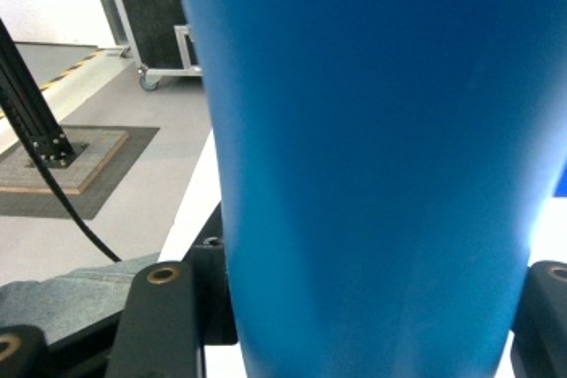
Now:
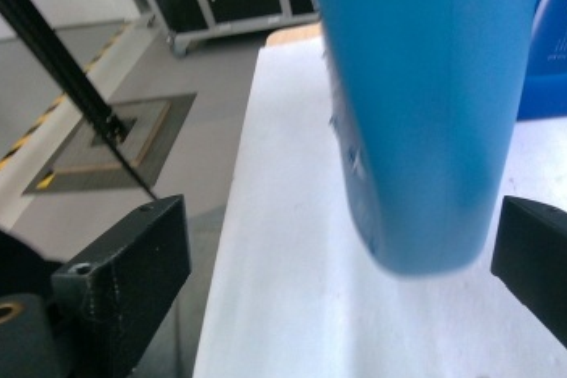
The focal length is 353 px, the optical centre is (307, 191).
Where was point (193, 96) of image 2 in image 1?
[155, 130]
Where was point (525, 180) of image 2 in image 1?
hidden
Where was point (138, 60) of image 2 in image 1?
[103, 86]
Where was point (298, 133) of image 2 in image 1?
hidden
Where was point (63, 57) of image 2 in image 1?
[18, 69]
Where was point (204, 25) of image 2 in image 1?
[179, 63]
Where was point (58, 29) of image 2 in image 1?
[21, 43]
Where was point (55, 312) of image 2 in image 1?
on the gripper
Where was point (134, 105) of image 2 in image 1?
[89, 131]
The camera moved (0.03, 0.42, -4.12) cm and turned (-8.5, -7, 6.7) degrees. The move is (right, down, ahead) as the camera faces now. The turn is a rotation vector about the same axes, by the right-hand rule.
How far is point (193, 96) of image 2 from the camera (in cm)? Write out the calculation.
Same point in image 1: (155, 130)
Lens distortion: small
With the camera's turn undone = (155, 130) rotated by (8.5, 7, -6.7) degrees = (191, 94)
Shift in x = 191 − 193 = -2 px, too small to triangulate
Depth ≈ 174.9 cm
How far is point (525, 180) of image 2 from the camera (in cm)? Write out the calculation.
Same point in image 1: hidden, so can't triangulate
Depth ≈ 25.6 cm
